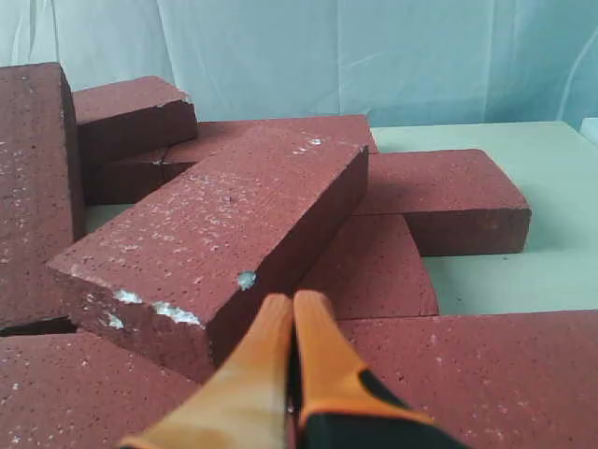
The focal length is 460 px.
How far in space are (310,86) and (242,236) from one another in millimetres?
448

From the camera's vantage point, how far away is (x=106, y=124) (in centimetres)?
48.1

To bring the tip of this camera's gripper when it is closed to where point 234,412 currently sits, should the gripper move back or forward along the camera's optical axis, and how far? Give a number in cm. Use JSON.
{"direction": "back", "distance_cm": 5.3}

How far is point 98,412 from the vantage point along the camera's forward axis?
250 mm

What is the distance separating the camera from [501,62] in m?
0.672

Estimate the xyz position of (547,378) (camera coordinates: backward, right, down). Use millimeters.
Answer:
(-252, 135, 94)

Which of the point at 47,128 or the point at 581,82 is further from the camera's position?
the point at 581,82

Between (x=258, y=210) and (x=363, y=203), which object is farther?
(x=363, y=203)

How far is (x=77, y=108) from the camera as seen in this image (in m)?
0.504

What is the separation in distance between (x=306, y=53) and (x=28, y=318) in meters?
0.503

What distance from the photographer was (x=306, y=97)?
70.4 cm

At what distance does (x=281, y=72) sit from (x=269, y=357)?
64.1 cm

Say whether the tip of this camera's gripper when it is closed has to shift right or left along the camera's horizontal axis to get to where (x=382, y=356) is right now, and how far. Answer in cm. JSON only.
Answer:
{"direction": "right", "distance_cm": 4.8}

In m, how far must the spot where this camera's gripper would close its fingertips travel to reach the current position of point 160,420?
0.165

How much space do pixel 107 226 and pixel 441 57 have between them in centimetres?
54.2

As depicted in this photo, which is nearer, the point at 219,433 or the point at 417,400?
the point at 219,433

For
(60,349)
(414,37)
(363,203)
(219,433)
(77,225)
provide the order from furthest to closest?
(414,37) > (363,203) > (77,225) > (60,349) > (219,433)

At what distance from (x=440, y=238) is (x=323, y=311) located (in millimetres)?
333

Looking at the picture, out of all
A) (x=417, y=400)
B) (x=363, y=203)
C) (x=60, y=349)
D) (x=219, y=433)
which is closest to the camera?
(x=219, y=433)

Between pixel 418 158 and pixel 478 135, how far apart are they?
0.211 metres

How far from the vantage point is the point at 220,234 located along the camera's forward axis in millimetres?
299

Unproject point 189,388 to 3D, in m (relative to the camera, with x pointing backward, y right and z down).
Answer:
(-0.259, -0.061, 0.103)

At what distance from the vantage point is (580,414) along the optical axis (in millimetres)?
234

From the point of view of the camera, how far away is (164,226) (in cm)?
30.8

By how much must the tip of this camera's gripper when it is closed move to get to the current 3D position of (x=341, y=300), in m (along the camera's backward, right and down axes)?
(-0.192, 0.030, 0.033)

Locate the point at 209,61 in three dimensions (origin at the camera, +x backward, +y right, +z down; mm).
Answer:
(-679, -130, -210)

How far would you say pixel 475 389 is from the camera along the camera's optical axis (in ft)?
0.807
